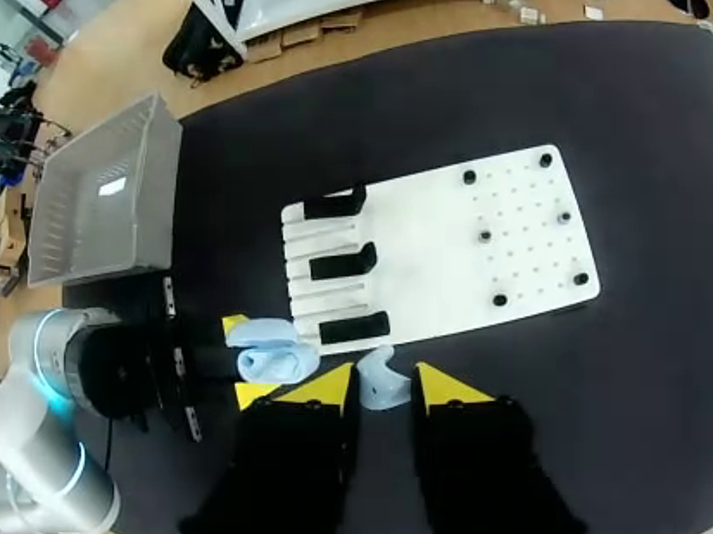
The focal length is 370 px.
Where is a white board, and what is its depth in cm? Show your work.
Location: (458, 244)
Endpoints: (417, 175), (453, 331)
Span in pixels = sqrt((453 - 417)**2 + (331 - 175)**2) = 160 px
Actual span ~ 15.5 cm
Depth = focal length * actual span / span in pixels = 370 * 15.5 / 160 = 35.8 cm
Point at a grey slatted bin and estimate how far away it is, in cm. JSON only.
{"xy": [104, 204], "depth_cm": 46.2}
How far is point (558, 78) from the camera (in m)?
0.367
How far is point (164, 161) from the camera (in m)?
0.406
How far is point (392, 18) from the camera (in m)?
1.365
